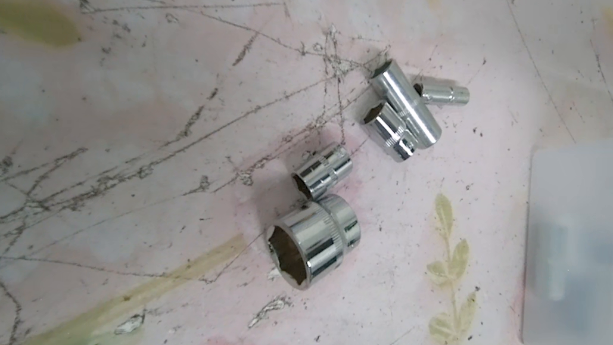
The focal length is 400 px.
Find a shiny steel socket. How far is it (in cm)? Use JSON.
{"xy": [317, 233], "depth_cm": 16.6}
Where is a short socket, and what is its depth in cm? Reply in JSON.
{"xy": [385, 123], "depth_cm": 20.2}
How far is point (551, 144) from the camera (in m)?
0.300
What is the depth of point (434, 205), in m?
0.240
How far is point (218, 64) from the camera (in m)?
0.175
